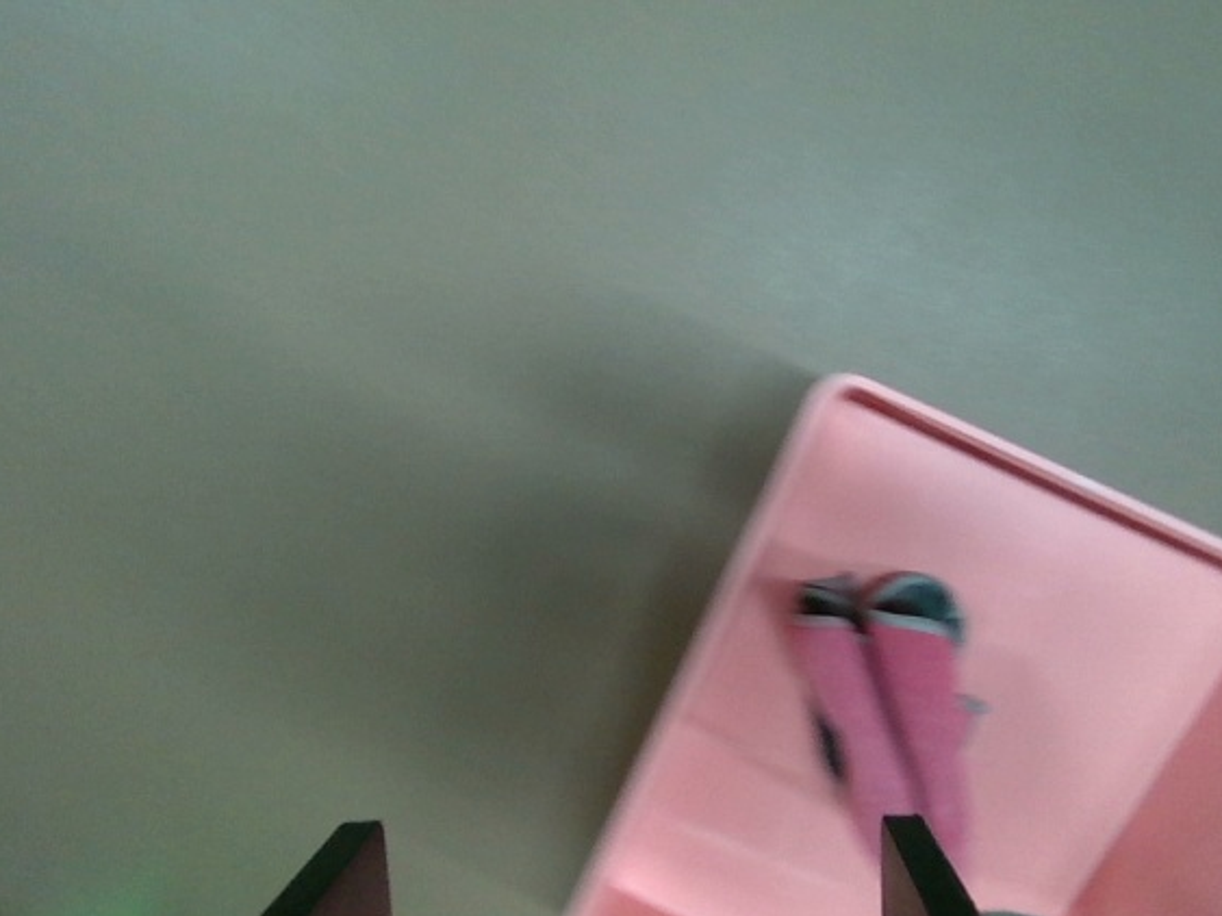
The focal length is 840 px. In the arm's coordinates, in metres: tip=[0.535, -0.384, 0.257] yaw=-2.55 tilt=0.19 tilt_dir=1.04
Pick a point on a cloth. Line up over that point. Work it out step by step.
Cloth: pixel (906, 728)
Going straight down, the gripper lands at: (736, 593)
Gap right in the picture ≈ 0.072 m
Gap up in the picture ≈ -0.077 m
Picture right, in the arm's axes = (cos(yaw), sin(yaw)) = (cos(-2.55), sin(-2.55)) = (-0.830, -0.558)
Picture up, in the arm's axes = (-sin(yaw), cos(yaw)) = (0.558, -0.830)
Move = gap right × picture right + gap up × picture up = 0.072 × (-0.830, -0.558) + (-0.077) × (0.558, -0.830) = (-0.103, 0.024) m
Goal = tip + move = (0.535, -0.384) + (-0.103, 0.024) = (0.432, -0.360) m
Length of the move = √((-0.103)² + 0.024²) = 0.106 m
Lined up before the move (within 0.02 m)? 0.106 ≥ 0.02, so no
